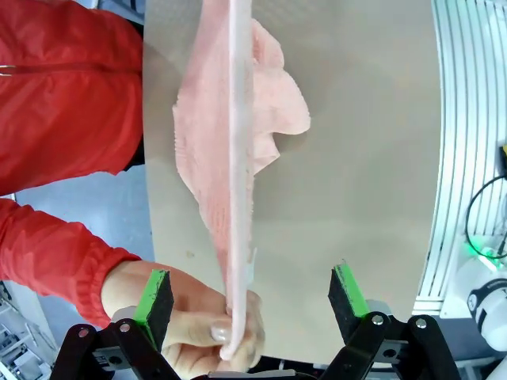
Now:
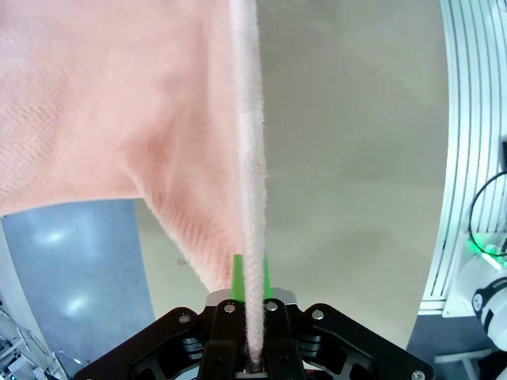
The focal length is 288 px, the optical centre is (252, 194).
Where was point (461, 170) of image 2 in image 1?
[458, 174]
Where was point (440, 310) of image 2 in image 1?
[437, 311]
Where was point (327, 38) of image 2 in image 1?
[327, 49]
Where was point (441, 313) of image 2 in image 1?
[439, 313]
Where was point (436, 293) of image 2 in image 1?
[434, 294]
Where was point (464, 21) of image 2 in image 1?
[462, 30]
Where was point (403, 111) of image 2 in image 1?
[397, 116]
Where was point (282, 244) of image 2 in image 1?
[283, 238]
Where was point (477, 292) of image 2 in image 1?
[472, 293]
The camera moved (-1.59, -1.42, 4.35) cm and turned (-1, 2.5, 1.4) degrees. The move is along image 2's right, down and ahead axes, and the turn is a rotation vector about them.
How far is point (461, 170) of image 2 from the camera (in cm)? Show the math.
Match in image 1: (458, 174)
Lens distortion: too large to triangulate
Estimated depth ~ 51.8 cm
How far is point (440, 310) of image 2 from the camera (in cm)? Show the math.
Match in image 1: (437, 311)
Lens distortion: too large to triangulate
Estimated depth ~ 60.7 cm
